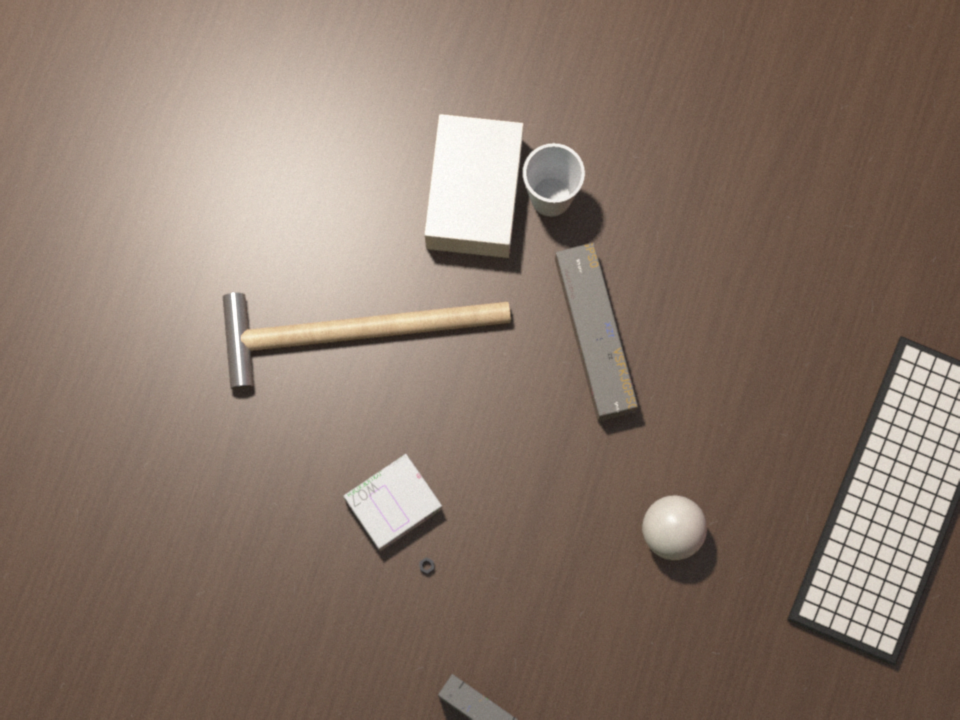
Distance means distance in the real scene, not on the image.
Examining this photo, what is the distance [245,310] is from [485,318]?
0.917ft

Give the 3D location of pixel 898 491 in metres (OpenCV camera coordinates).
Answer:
(0.478, 0.150, 2.258)

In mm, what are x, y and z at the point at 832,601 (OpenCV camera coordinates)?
(398, 273, 2231)

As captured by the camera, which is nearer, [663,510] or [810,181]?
[663,510]

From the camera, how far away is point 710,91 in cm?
237.6

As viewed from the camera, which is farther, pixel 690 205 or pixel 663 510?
pixel 690 205

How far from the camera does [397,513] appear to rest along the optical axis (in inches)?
88.25

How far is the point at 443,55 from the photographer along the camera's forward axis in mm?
2385

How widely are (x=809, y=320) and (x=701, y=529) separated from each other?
0.295 meters

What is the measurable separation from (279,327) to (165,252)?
0.170 meters

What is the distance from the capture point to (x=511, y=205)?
89.91 inches

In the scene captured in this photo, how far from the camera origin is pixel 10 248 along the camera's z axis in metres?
2.334

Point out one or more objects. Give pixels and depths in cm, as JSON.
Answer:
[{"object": "box", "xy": [473, 186], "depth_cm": 228.8}, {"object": "ball", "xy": [674, 527], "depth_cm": 219.4}]

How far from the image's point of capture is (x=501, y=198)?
2285 millimetres

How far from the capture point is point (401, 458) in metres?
2.255

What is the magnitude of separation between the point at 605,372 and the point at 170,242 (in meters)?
0.537

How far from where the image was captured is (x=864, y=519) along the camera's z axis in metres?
2.251
